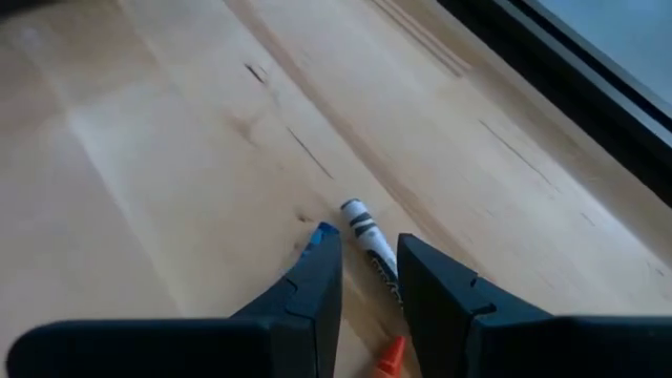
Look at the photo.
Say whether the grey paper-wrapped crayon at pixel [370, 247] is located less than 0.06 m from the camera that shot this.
nope

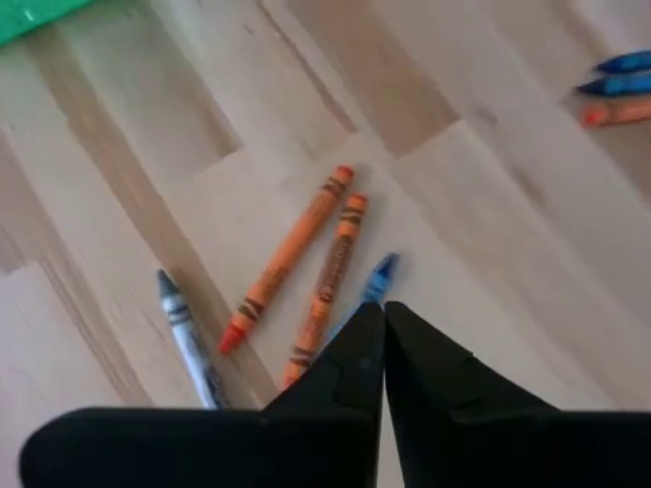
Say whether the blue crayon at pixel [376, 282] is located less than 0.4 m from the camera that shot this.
yep

